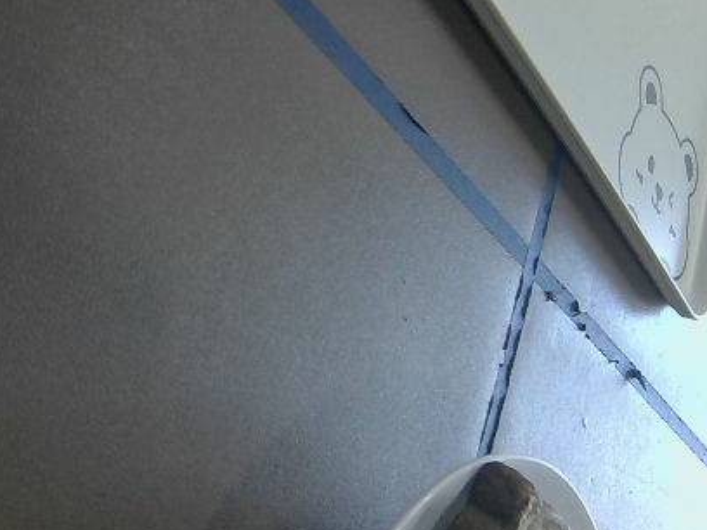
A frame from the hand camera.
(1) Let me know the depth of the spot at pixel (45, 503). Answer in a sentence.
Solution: The z-distance from the camera to the spot at pixel (45, 503) is 167 millimetres.
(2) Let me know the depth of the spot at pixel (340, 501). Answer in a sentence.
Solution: The z-distance from the camera to the spot at pixel (340, 501) is 241 millimetres.
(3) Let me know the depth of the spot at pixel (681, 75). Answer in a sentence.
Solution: The z-distance from the camera to the spot at pixel (681, 75) is 475 millimetres.
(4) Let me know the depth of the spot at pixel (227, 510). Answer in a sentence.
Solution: The z-distance from the camera to the spot at pixel (227, 510) is 207 millimetres.
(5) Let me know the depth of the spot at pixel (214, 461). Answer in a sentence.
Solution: The z-distance from the camera to the spot at pixel (214, 461) is 203 millimetres.
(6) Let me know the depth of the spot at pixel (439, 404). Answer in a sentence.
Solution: The z-distance from the camera to the spot at pixel (439, 404) is 281 millimetres.
